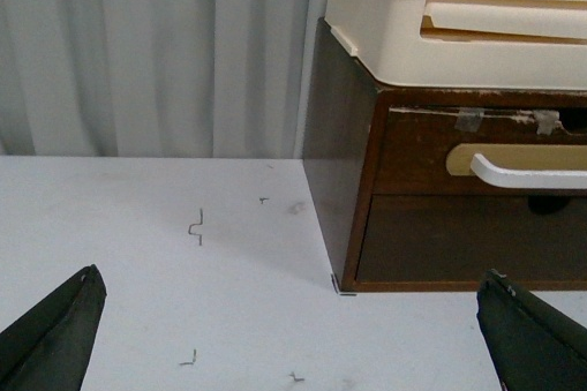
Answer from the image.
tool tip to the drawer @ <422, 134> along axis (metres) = 0.26
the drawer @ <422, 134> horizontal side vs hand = right
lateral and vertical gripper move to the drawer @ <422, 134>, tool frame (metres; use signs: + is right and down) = [0.14, 0.09]
